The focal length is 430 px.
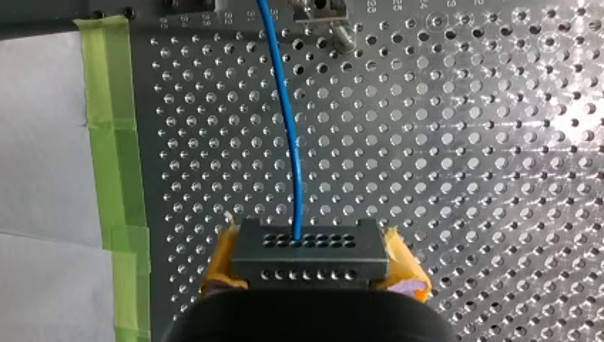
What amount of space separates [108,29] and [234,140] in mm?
151

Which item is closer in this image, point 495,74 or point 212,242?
point 495,74

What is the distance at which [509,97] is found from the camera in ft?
1.08

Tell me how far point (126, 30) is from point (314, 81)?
0.579 feet

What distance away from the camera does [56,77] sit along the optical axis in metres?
0.41

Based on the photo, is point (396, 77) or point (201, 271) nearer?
point (396, 77)

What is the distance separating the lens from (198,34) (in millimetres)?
372

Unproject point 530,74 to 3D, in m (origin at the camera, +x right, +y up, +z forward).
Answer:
(0.171, 0.082, 0.325)

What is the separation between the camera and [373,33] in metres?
0.34

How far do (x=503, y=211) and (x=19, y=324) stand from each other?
0.51m

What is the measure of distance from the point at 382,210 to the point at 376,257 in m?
0.26

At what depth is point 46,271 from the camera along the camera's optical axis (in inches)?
17.72

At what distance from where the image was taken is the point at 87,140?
16.19 inches

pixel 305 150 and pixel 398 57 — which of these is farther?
pixel 305 150

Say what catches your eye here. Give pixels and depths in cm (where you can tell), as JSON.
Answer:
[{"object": "perforated metal table", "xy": [462, 177], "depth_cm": 34.8}, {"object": "thin blue cable", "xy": [289, 128]}, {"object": "dark grey rectangular multi-hole connector", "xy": [309, 260], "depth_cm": 10.8}]

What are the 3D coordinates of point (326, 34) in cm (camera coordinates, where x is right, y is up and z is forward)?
(1.9, 12.1, 35.0)

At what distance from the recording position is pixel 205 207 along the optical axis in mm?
396

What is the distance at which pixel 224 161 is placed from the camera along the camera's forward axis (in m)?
0.39
